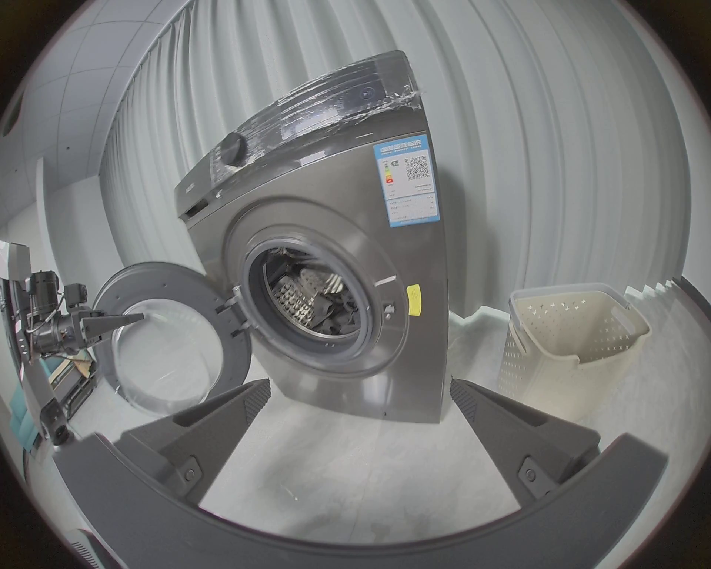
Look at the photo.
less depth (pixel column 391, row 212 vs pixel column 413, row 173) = pixel column 413, row 173
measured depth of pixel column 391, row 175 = 22.7cm
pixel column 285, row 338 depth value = 49.5cm
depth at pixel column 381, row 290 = 32.5cm
